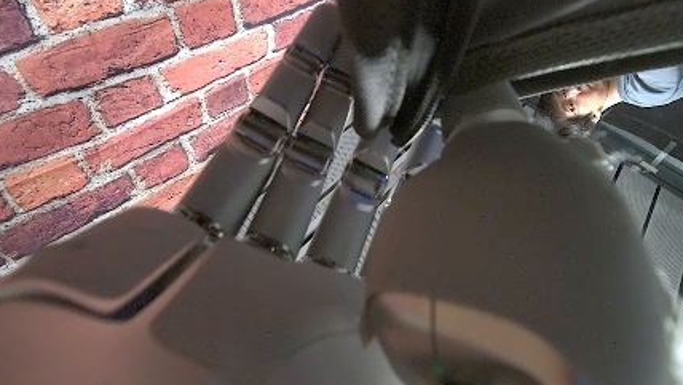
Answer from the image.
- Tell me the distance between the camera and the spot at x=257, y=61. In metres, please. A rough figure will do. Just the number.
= 0.64
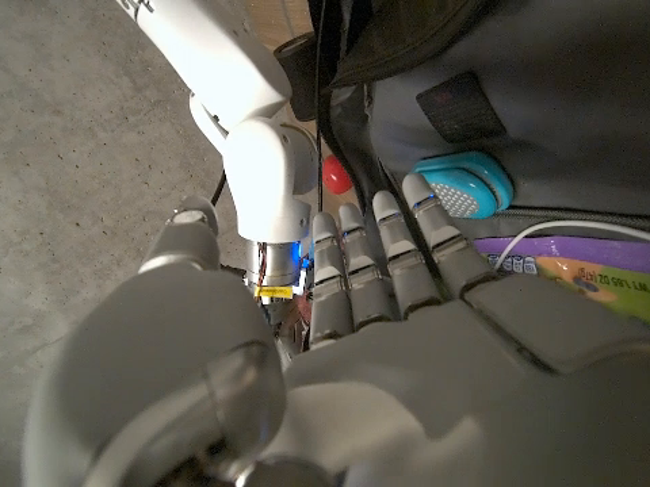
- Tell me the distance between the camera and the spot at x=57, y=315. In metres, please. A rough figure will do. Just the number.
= 0.82
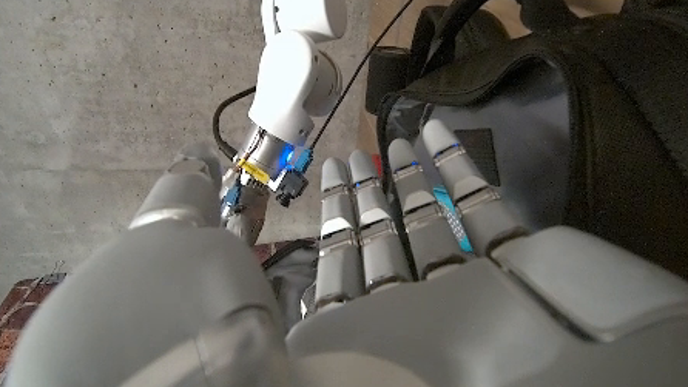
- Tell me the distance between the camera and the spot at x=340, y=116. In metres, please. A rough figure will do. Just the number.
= 0.97
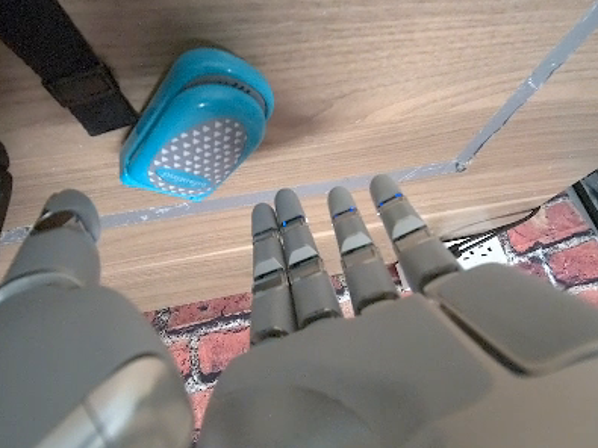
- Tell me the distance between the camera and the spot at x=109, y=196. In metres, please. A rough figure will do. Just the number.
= 0.23
